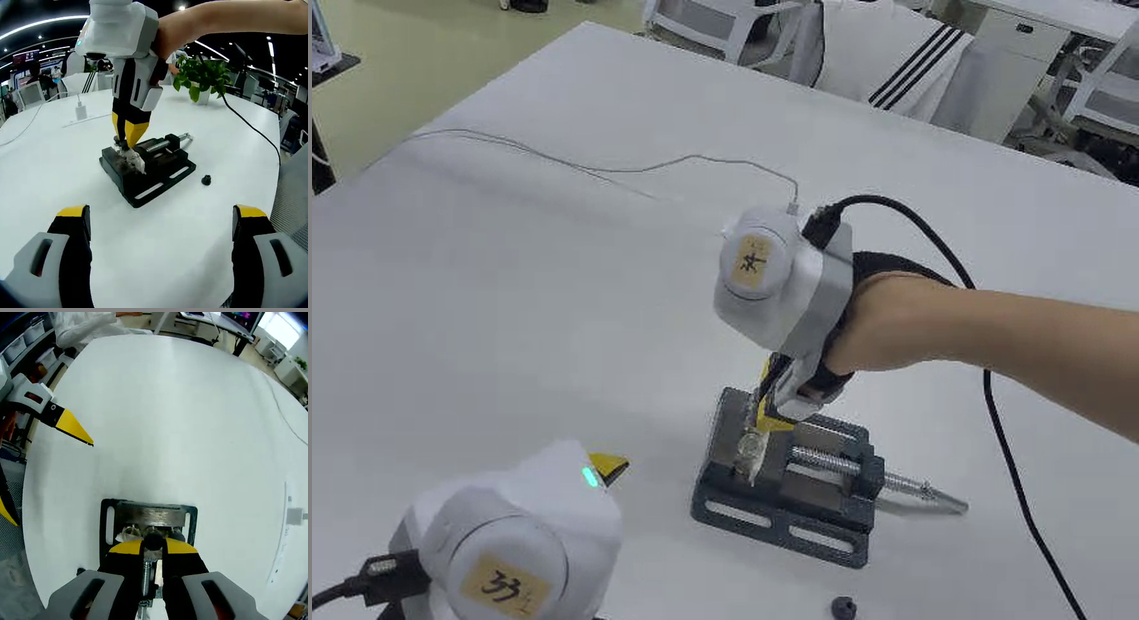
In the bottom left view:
Query: What depth does the camera see the vise seen at (150,515) at?
A) 81 millimetres
B) 139 millimetres
Result: B
Query: Does the gap between the lens and the dark rubber stopper seen at (153,540) exceed 70 millimetres?
A) No
B) Yes
Result: B
Query: how far apart the dark rubber stopper seen at (153,540) and the vise seen at (150,515)
A) 20 millimetres
B) 13 millimetres
C) 32 millimetres
D) 8 millimetres
Result: C
Query: Any idea how far pixel (208,475) is from pixel (260,454)?
A) 147 millimetres
B) 24 millimetres
C) 80 millimetres
D) 44 millimetres
Result: A
